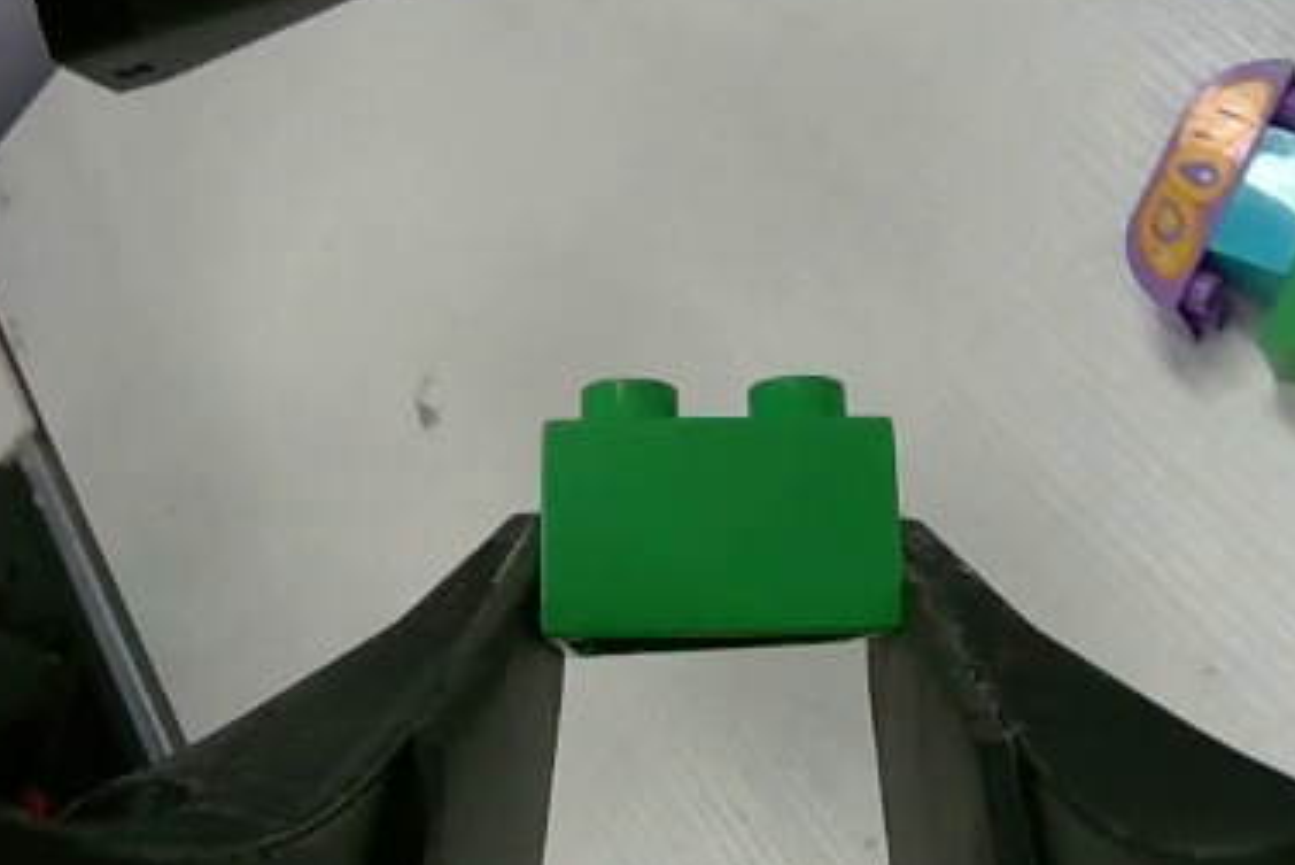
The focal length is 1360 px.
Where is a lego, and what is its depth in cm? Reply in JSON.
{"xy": [693, 532], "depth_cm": 12.0}
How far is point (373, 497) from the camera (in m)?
0.440
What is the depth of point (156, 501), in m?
0.489
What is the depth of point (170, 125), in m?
0.545
